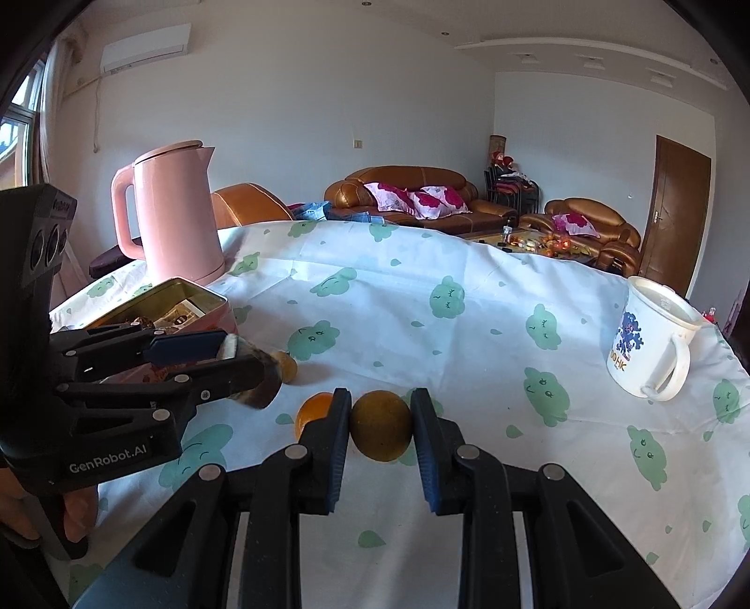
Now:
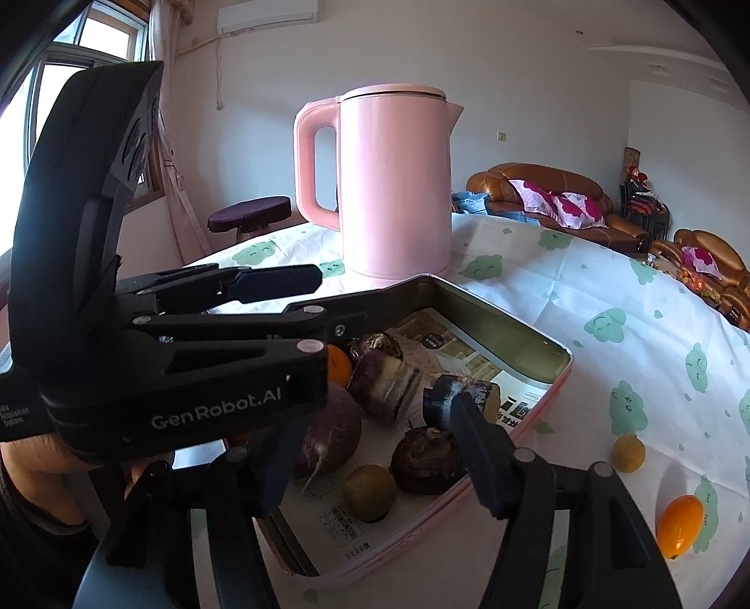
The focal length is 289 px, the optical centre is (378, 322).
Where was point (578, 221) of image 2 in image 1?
[436, 212]
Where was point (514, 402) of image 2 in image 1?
hidden
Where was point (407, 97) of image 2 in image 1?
[168, 155]
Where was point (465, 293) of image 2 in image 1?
[190, 283]
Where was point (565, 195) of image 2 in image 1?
[424, 189]
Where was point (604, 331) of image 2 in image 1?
[330, 288]
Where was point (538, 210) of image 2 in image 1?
[393, 207]
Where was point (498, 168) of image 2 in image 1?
[354, 175]
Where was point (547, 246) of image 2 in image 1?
[294, 235]
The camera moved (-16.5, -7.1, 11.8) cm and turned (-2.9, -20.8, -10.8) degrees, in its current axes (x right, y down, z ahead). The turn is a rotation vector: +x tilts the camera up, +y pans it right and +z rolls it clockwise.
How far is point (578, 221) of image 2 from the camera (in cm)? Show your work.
Match in image 1: (436, 212)
Lens distortion: too large to triangulate
Estimated depth ≈ 197.6 cm
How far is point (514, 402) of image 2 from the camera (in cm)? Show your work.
Match in image 1: hidden, so can't triangulate
Estimated depth ≈ 18.1 cm
